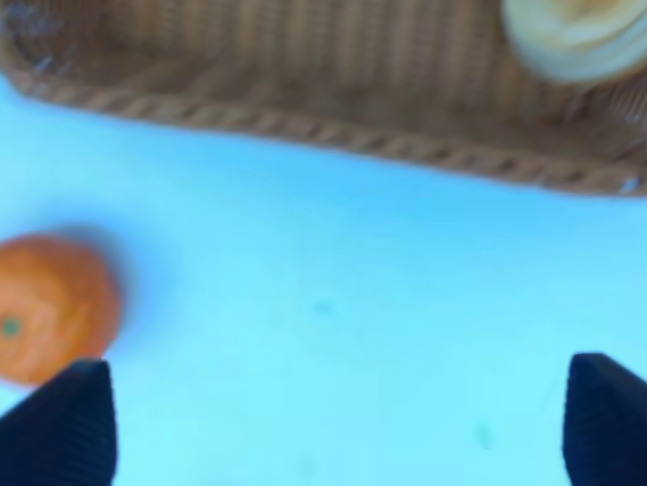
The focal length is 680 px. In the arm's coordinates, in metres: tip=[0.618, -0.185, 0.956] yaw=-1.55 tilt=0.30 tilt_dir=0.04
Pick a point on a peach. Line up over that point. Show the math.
Peach: pixel (592, 2)
Where the gripper would land: (330, 239)
Gap right in the picture ≈ 0.108 m
Gap up in the picture ≈ 0.103 m
Picture right, in the arm's axes = (cos(yaw), sin(yaw)) = (cos(-1.55), sin(-1.55)) = (0.021, -1.000)
Picture up, in the arm's axes = (-sin(yaw), cos(yaw)) = (1.000, 0.021)
Move = gap right × picture right + gap up × picture up = 0.108 × (0.021, -1.000) + 0.103 × (1.000, 0.021) = (0.105, -0.106) m
Target = tip + move = (0.618, -0.185) + (0.105, -0.106) = (0.723, -0.291) m
Distance to move = √(0.105² + (-0.106)²) = 0.149 m
Lined up already (within 0.02 m)? 0.149 ≥ 0.02, so no
